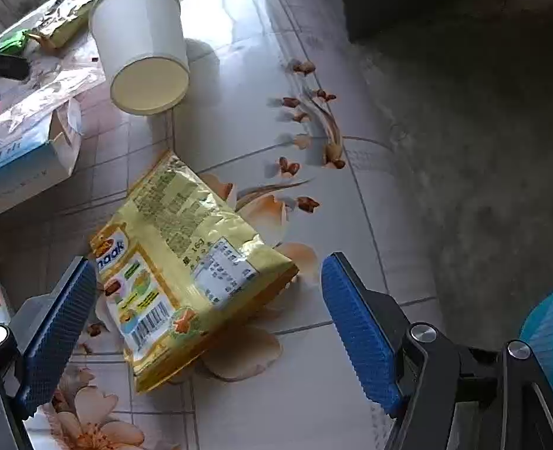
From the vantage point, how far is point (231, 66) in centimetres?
23.6

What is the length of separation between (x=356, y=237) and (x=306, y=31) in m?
0.161

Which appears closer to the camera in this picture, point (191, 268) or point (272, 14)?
point (191, 268)

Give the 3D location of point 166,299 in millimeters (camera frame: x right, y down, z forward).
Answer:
(-50, 36, 162)

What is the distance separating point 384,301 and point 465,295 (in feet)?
1.890

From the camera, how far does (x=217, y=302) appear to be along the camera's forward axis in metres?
0.155

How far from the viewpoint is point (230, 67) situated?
9.29 inches

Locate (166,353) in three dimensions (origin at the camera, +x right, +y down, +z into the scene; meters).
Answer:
(-0.047, 0.059, 0.151)

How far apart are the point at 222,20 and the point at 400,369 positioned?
0.912ft

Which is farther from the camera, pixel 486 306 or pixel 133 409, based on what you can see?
pixel 486 306

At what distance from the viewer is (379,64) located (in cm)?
79.2

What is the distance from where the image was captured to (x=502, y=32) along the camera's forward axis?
2.465 feet

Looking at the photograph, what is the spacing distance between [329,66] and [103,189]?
6.78 inches

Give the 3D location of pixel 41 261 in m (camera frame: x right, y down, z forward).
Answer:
(-0.155, 0.029, 0.207)

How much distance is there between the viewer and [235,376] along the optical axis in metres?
0.153

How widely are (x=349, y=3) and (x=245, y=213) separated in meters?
0.777

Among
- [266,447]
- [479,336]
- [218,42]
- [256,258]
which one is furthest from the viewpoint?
[479,336]

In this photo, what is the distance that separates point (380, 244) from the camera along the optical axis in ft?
0.566

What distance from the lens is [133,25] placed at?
0.667 ft

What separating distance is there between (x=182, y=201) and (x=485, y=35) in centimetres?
97.1

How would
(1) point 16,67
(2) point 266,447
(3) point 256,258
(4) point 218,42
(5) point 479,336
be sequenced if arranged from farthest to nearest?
(5) point 479,336 > (4) point 218,42 > (1) point 16,67 > (3) point 256,258 > (2) point 266,447

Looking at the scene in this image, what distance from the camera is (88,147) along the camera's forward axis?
237 millimetres
